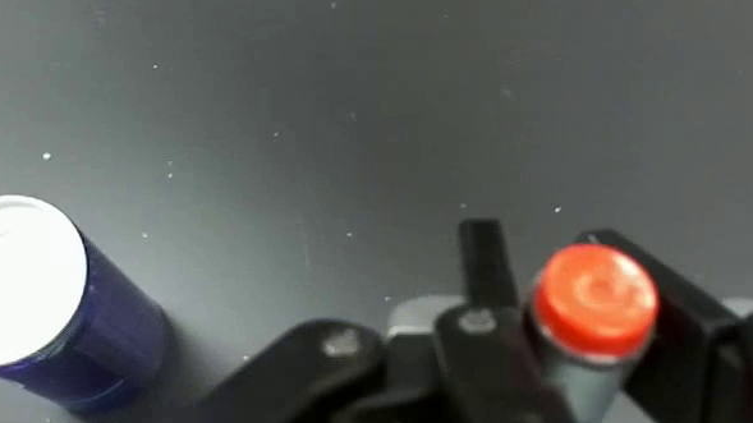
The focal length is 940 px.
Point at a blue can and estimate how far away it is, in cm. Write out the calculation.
Pixel: (33, 311)
Edge pixels: (11, 380), (74, 225)
Apparent span = sqrt((74 - 11)**2 + (380 - 225)**2) = 167 px
Actual span ~ 4.8 cm
Distance = focal length * actual span / apparent span = 940 * 4.8 / 167 = 27.0 cm
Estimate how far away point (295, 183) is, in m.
0.39
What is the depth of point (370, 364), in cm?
11.7
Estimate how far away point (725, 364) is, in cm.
12.0
